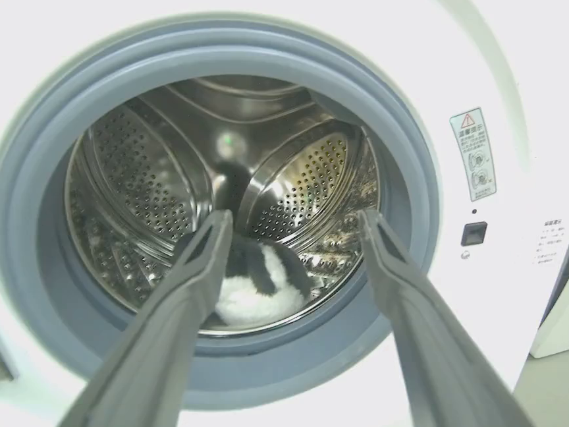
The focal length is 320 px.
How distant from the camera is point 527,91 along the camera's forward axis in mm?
212

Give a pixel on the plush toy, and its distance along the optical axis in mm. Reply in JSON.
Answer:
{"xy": [261, 282], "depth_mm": 421}

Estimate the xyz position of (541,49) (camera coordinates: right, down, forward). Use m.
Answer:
(0.174, -0.112, 0.200)

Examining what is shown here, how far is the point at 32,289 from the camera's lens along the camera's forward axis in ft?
0.787

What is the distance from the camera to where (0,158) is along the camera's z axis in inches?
7.89

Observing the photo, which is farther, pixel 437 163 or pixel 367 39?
pixel 437 163

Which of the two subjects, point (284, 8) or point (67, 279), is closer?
point (284, 8)

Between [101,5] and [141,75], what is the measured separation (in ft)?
0.132

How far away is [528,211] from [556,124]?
7.3 centimetres

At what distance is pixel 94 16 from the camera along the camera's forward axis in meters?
0.175

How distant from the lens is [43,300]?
24.5cm

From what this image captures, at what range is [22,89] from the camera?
0.186 metres

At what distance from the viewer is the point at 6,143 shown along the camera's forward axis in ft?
0.647

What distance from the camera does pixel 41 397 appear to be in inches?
11.17

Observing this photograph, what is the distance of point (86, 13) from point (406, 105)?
0.676 ft

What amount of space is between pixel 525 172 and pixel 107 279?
1.349 feet

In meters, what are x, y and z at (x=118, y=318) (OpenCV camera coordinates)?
(-0.168, 0.107, 0.336)

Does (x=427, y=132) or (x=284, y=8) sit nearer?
(x=284, y=8)
